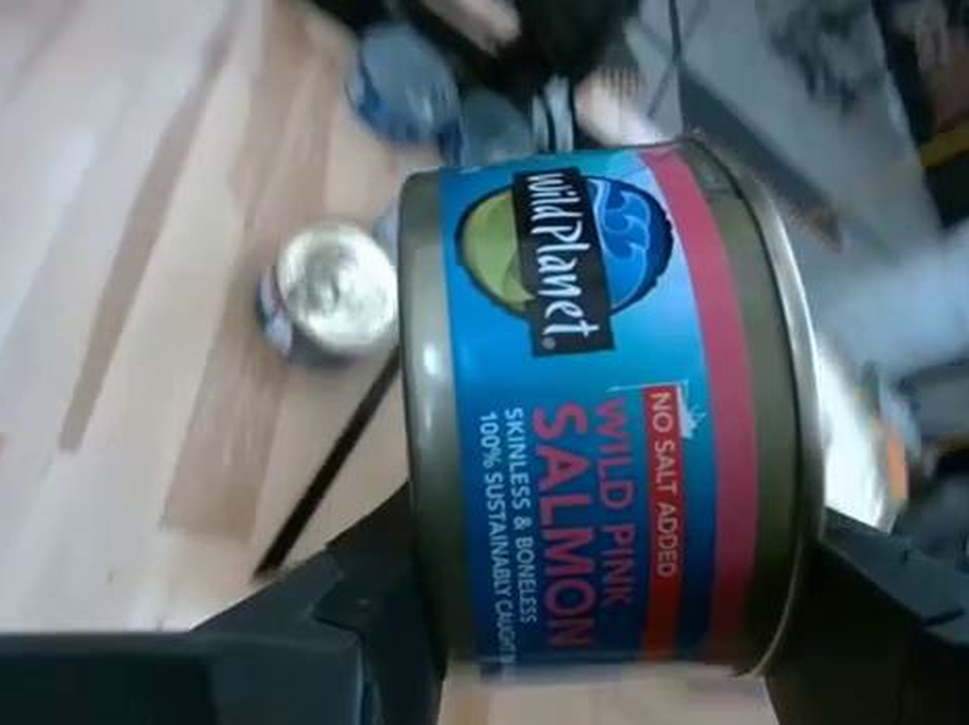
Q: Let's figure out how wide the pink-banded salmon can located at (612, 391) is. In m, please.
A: 0.045 metres.
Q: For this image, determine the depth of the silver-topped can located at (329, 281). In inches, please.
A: 15.8 inches.
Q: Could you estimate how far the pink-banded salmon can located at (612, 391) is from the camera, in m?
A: 0.074 metres.
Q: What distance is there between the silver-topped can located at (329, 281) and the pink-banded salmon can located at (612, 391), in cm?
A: 35.8 centimetres.
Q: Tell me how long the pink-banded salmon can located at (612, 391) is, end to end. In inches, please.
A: 2.6 inches.
